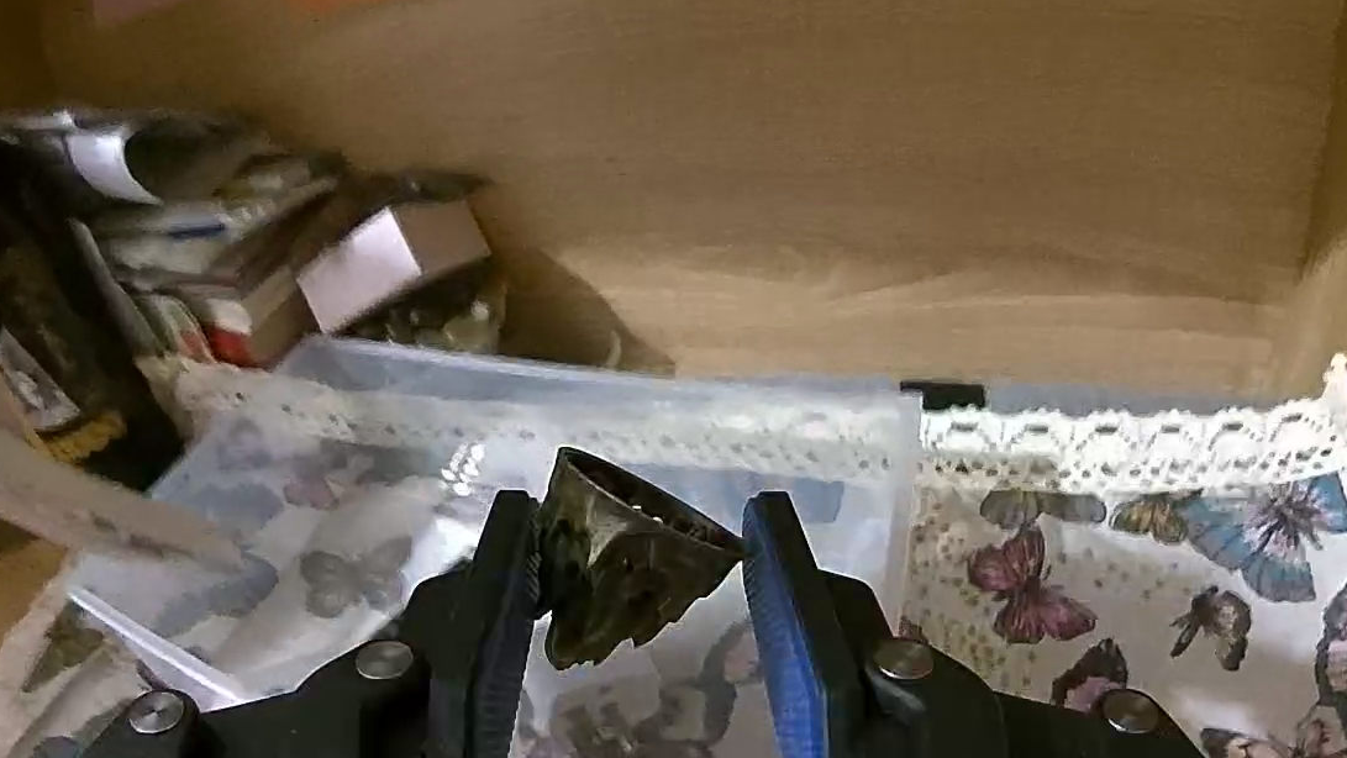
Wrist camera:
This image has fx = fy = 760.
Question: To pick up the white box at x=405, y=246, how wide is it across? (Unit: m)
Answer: Somewhere near 0.039 meters.

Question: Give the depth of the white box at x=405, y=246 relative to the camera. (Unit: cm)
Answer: Roughly 33.2 centimeters from the viewpoint.

